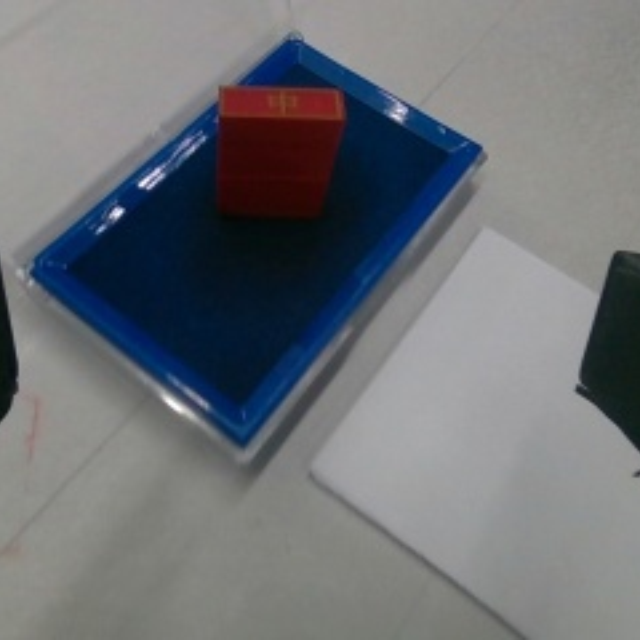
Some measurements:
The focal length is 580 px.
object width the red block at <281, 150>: 0.033 meters
